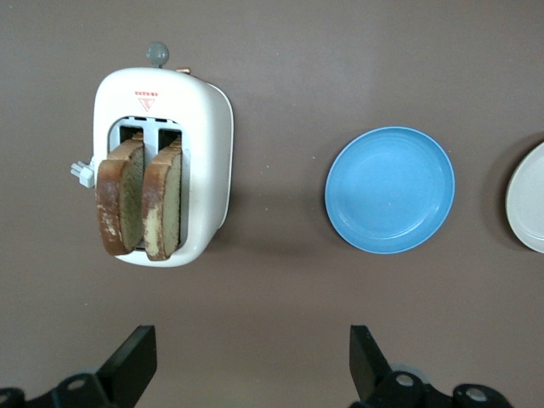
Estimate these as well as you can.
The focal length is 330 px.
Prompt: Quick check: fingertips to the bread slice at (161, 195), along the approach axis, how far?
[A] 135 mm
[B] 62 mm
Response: A

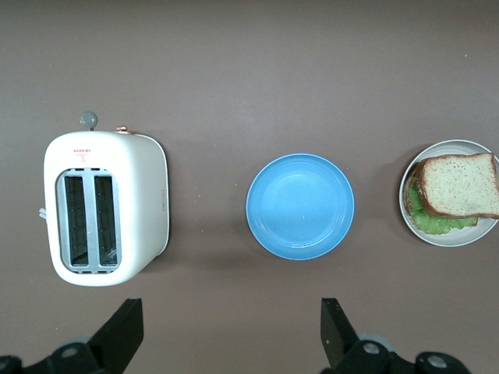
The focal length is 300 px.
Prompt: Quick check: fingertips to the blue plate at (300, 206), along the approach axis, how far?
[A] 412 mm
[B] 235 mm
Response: A

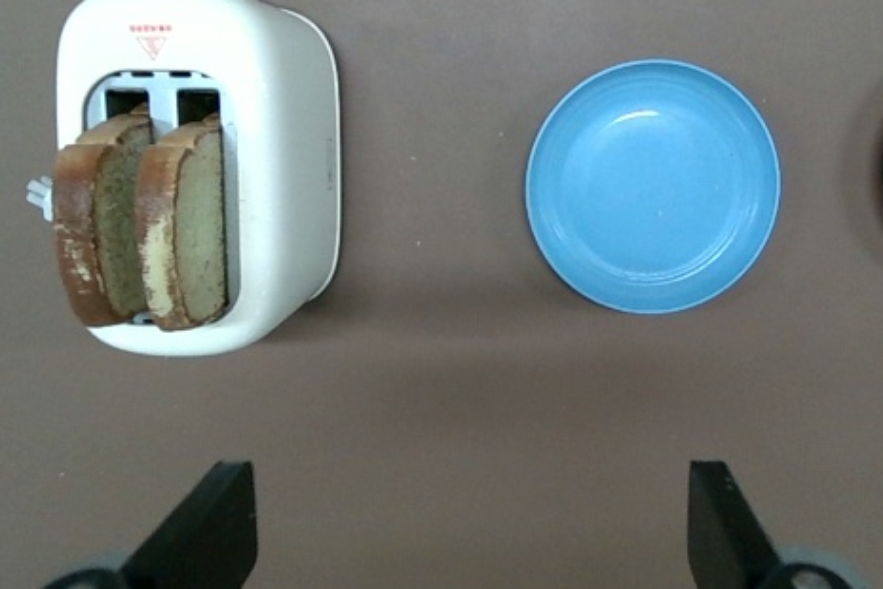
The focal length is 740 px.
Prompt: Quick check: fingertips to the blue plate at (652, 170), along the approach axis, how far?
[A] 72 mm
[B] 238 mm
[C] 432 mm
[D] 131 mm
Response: C

